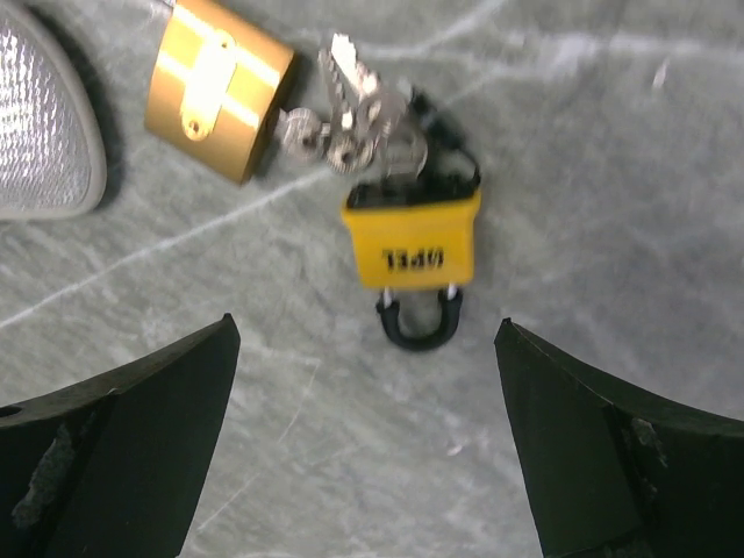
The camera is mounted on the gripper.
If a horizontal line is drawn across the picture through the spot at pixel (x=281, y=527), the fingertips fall above it.
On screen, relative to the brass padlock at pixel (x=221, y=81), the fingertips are lower.
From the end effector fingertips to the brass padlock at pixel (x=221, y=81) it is 10 cm.
